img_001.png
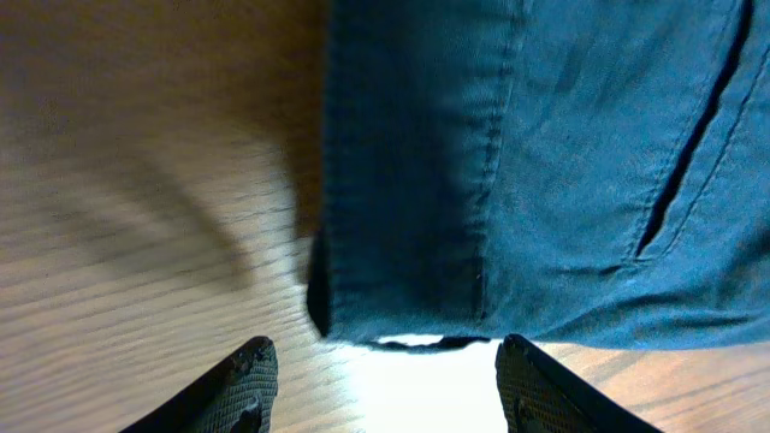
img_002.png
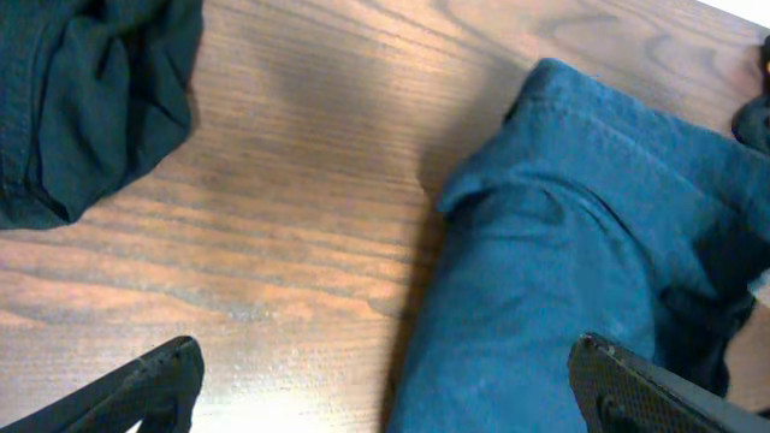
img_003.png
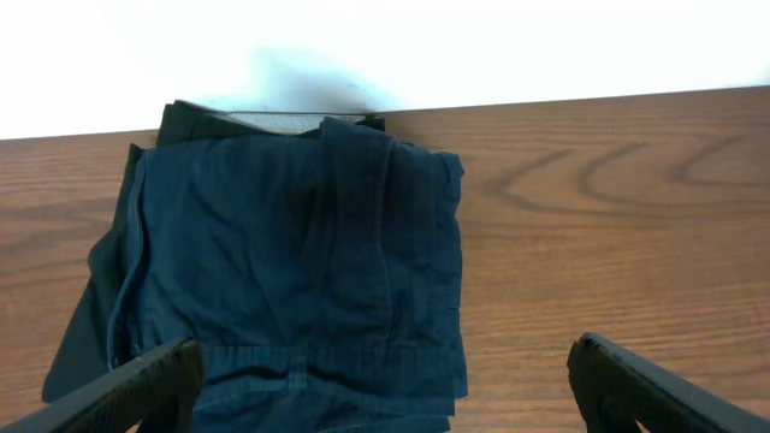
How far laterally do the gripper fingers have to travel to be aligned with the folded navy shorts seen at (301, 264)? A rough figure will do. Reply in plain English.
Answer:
0.06 m to the left or so.
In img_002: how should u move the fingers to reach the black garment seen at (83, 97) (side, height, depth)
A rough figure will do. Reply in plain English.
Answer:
0.14 m to the left, 0.04 m up and 0.11 m forward in the hand's frame.
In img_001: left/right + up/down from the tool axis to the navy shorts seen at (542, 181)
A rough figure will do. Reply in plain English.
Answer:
Approximately 0.04 m to the right and 0.04 m up.
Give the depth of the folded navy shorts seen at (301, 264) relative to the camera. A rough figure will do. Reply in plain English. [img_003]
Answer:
Close to 0.28 m.
